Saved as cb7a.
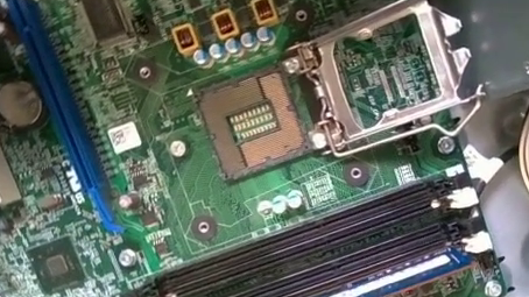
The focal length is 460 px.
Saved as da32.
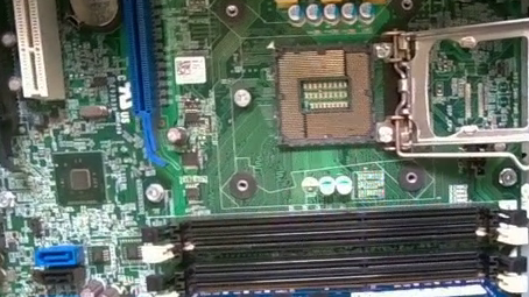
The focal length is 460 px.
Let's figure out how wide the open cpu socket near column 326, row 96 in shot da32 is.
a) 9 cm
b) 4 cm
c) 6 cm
b
